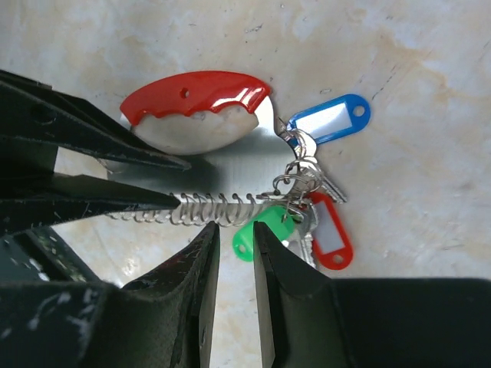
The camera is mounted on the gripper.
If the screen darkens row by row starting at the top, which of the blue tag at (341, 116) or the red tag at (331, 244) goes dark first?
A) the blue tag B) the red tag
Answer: A) the blue tag
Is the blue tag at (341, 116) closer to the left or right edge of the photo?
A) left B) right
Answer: B) right
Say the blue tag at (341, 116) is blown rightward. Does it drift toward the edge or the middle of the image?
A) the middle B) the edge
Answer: B) the edge
